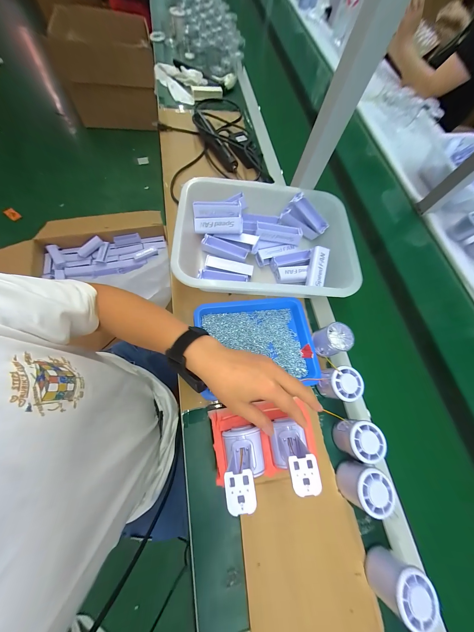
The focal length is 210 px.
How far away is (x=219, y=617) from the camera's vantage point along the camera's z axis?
27.2 cm

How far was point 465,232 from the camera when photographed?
555mm

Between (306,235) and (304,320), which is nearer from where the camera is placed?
(304,320)

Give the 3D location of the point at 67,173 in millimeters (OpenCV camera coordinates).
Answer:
(-1277, -1075, 1563)

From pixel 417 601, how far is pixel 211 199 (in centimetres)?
69.2

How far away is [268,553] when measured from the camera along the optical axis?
0.970 ft

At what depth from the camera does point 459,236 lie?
1.865ft

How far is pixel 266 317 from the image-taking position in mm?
433

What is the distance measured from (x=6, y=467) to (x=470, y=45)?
145.5 cm

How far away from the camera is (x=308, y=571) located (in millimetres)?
289

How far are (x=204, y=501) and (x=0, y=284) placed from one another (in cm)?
38.1

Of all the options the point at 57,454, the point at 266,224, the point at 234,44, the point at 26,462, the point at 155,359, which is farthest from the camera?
the point at 234,44

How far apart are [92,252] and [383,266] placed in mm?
1114

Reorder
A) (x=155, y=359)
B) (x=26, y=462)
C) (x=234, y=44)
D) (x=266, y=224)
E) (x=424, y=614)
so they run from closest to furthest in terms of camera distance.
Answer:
(x=26, y=462) → (x=424, y=614) → (x=266, y=224) → (x=155, y=359) → (x=234, y=44)

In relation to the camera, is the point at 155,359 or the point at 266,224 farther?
the point at 155,359

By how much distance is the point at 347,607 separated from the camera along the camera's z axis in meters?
0.278

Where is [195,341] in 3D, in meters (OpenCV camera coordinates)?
(-0.056, 0.034, 0.281)

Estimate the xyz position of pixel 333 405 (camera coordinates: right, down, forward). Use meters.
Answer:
(0.180, 0.166, 0.386)

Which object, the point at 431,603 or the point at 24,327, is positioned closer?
the point at 24,327

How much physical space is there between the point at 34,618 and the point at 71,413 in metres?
0.153

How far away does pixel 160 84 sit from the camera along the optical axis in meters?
0.740

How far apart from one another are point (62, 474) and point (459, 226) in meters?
0.946

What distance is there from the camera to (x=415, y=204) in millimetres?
622
